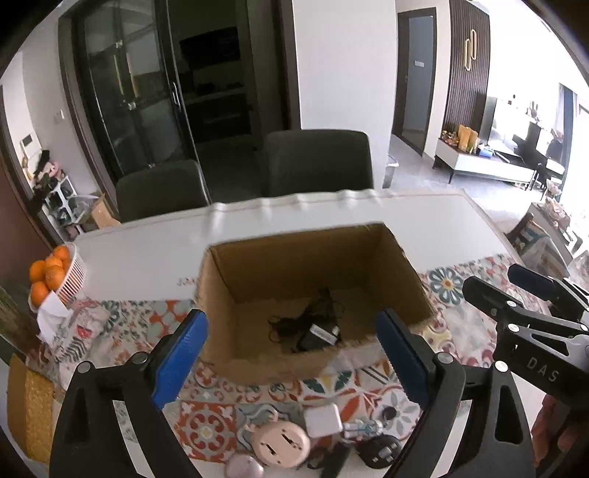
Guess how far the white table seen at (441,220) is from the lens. roughly 50.5 centimeters
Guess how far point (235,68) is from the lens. roughly 225.5 centimeters
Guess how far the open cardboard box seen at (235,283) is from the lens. roughly 32.7 centimeters
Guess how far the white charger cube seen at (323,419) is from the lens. roughly 22.7 centimeters
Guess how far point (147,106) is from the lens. roughly 104.2 centimeters
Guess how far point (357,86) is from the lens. roughly 102.8 centimeters
